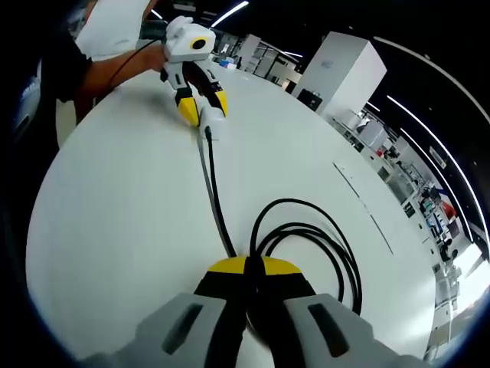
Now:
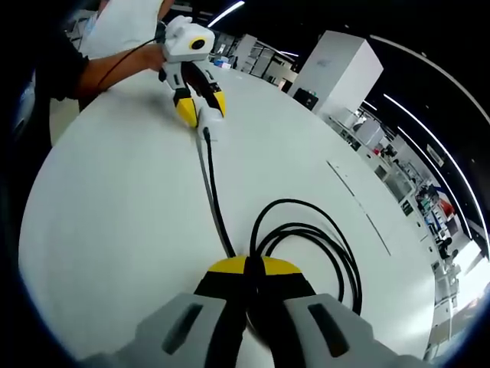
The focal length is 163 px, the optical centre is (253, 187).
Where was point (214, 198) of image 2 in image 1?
moved
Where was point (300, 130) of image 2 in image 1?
[307, 132]
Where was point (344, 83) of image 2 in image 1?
[347, 85]
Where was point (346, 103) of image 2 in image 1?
[350, 105]
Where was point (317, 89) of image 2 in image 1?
[321, 90]
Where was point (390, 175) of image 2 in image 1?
[393, 176]
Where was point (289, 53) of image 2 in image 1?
[293, 53]
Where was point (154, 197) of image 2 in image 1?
[176, 195]
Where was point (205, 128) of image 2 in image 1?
moved
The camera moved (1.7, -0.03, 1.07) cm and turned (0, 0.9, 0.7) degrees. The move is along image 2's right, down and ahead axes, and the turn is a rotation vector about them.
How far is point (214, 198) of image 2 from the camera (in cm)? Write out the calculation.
Match in image 1: it moved, so can't triangulate
Estimated depth: about 15.8 cm
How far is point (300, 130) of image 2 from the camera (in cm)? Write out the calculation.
Match in image 1: (307, 132)
Lens distortion: small
Without the rotation = (307, 132) rotated by (0, -0.9, -0.7) degrees = (304, 132)
Shift in x = 304 - 300 = 4 px, too small to triangulate
Estimated depth: about 51.0 cm
